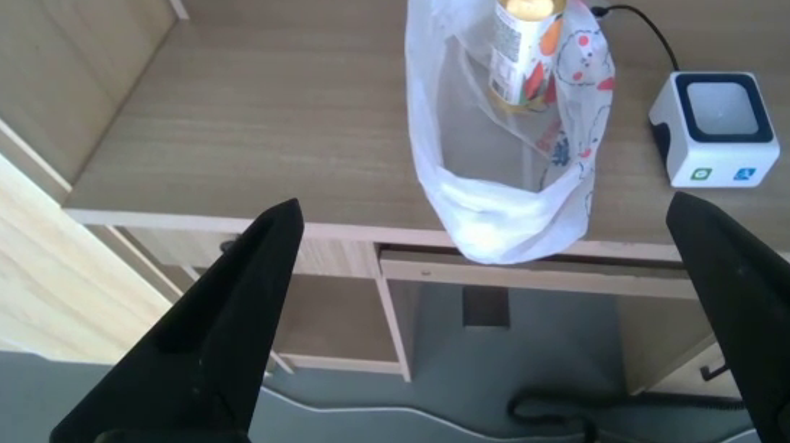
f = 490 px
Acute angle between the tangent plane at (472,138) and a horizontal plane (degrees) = 4 degrees
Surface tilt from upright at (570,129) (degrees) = 13 degrees
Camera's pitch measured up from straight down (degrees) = 34 degrees
